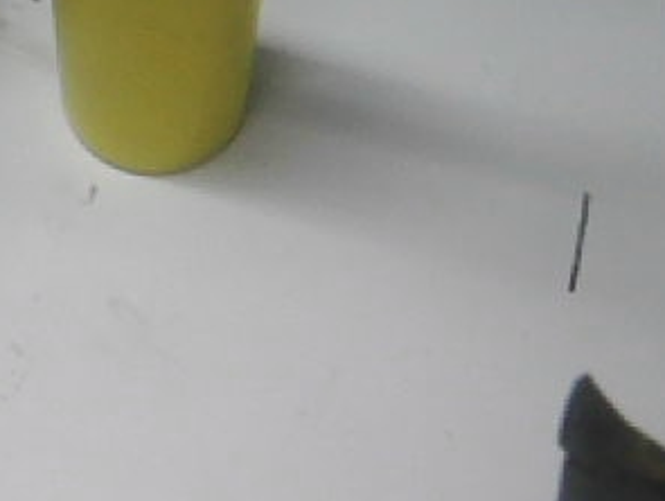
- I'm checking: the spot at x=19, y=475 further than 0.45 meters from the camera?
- No
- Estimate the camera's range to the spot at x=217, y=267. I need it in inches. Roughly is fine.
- 14 inches
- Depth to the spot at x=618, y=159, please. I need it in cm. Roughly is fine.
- 39 centimeters
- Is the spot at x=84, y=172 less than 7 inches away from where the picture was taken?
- No
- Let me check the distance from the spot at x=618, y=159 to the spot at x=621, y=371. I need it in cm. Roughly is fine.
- 8 centimeters
